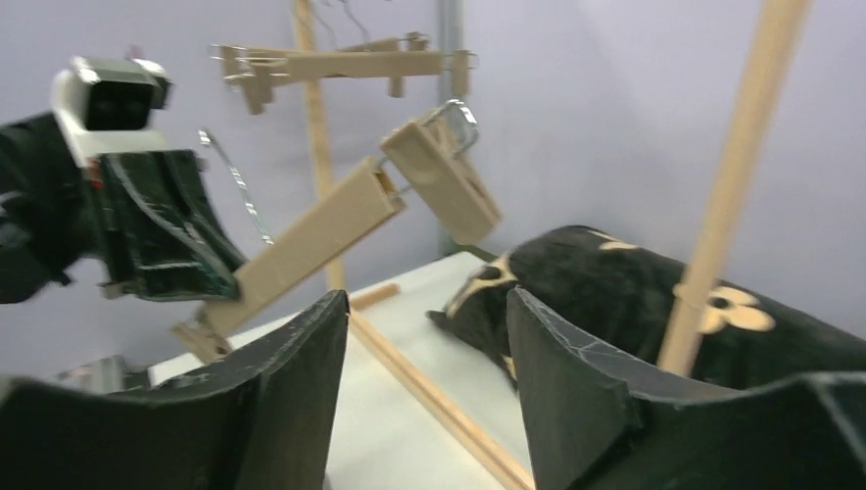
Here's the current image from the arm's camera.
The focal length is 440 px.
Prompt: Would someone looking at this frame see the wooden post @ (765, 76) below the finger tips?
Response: no

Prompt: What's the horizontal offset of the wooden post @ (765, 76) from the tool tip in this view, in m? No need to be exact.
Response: right 0.17m

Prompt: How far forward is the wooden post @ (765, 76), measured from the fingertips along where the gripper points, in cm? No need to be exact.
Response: 12cm

